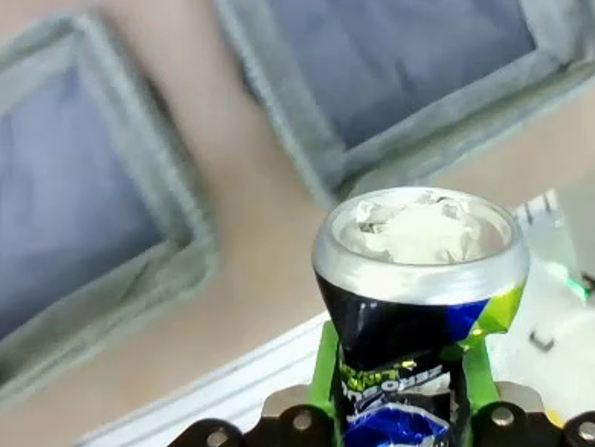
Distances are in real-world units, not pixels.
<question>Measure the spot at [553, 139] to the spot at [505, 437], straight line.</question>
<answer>45.8 centimeters</answer>
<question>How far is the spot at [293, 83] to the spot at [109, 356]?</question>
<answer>It comes to 28.7 centimeters.</answer>
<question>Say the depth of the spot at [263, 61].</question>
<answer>About 41.2 centimeters from the camera.</answer>
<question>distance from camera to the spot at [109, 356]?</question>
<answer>Roughly 47.3 centimeters.</answer>
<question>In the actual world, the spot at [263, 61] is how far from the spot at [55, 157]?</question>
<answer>My estimate is 18.3 centimeters.</answer>
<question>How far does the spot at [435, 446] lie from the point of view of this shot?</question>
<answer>11.3 centimeters from the camera.</answer>
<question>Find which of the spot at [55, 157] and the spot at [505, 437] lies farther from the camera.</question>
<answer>It would be the spot at [55, 157].</answer>
